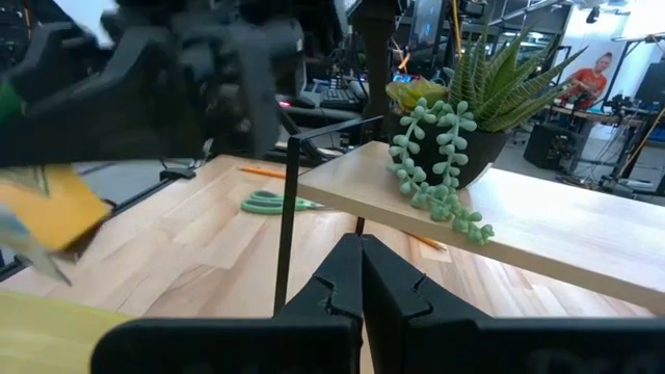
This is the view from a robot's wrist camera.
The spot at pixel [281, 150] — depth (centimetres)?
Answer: It's about 80.2 centimetres away.
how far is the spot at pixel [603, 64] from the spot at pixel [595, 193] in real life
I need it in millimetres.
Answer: About 5776 millimetres apart.
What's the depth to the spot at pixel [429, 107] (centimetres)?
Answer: Maybe 26.7 centimetres.
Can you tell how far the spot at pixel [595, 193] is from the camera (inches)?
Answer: Close to 13.6 inches.
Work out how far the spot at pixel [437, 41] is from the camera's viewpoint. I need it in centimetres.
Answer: It's 120.6 centimetres away.
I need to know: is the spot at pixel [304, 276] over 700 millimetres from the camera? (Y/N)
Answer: N
